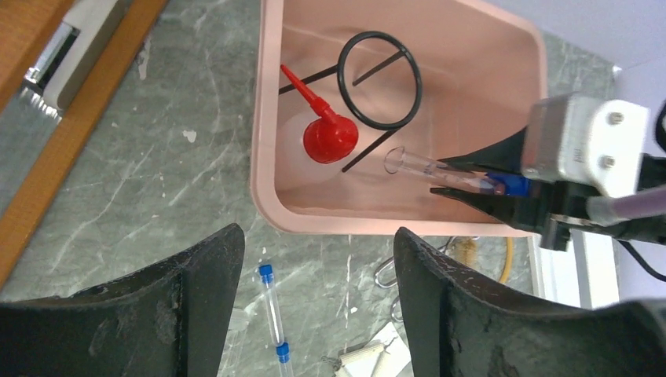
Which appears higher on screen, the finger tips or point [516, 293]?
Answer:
the finger tips
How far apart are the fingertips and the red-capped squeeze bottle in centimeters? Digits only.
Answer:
10.5
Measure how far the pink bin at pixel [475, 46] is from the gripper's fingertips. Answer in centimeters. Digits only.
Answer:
33.1
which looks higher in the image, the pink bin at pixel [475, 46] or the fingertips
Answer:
the pink bin at pixel [475, 46]
